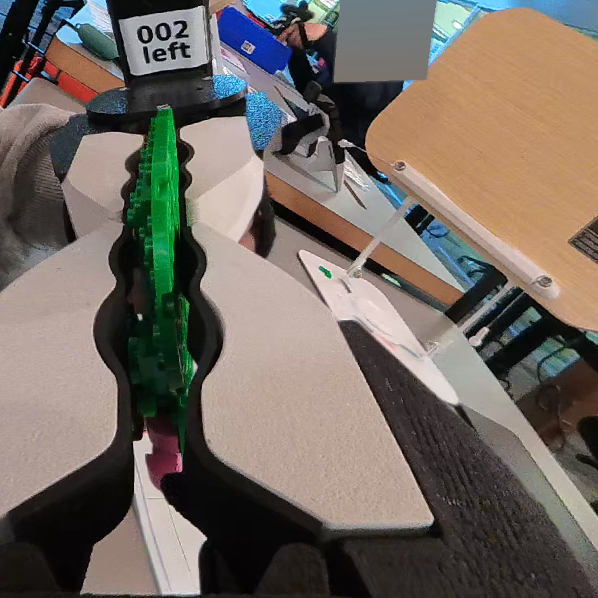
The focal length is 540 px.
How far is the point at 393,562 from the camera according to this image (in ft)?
0.22

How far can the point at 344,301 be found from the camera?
0.71 metres

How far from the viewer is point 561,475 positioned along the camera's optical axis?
0.75 meters

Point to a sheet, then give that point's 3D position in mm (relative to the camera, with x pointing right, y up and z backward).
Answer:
(375,309), at (82, -10, -756)

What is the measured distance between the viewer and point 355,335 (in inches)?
3.87

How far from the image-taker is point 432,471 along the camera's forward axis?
0.255ft

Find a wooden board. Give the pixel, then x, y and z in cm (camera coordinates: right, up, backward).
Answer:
[586,162], at (27.3, 14.4, -63.9)

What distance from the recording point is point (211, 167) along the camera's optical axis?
17.2 cm

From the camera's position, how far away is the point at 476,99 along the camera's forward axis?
0.68m
